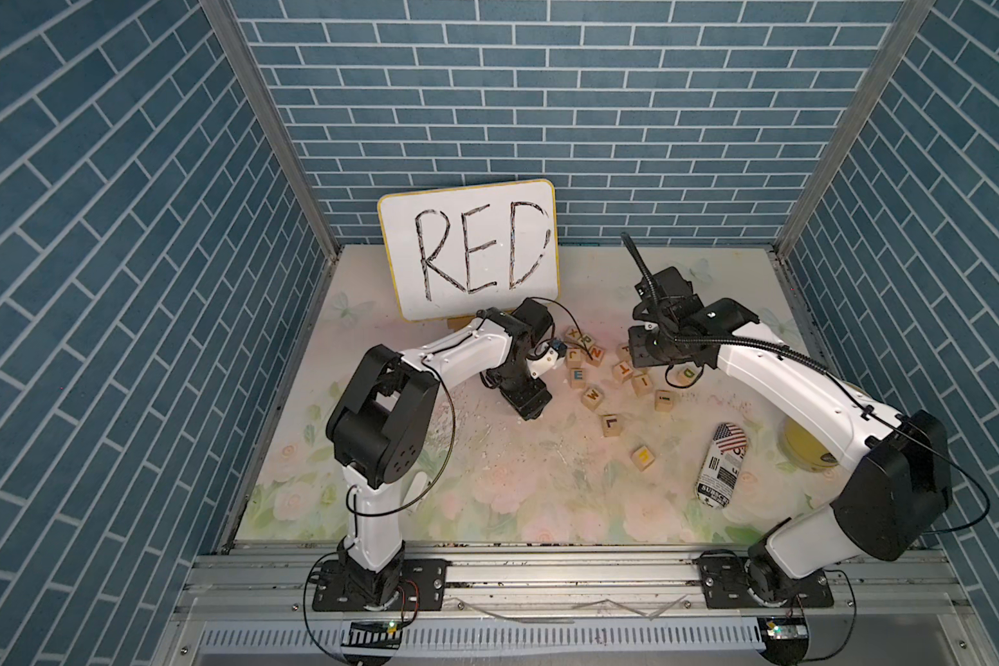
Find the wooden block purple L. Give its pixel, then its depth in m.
(612, 425), 0.897 m
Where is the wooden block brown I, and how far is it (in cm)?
(642, 383), 96.0 cm
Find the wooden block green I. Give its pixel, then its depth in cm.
(664, 397), 93.8 cm
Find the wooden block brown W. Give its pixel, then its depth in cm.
(591, 396), 93.7 cm
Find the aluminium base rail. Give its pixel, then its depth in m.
(504, 605), 0.744 m
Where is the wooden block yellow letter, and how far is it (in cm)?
(642, 457), 85.8 cm
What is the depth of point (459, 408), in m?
0.951
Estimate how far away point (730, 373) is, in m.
0.570
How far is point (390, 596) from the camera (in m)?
0.682
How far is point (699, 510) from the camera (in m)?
0.831
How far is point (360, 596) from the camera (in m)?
0.688
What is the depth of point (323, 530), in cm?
81.0
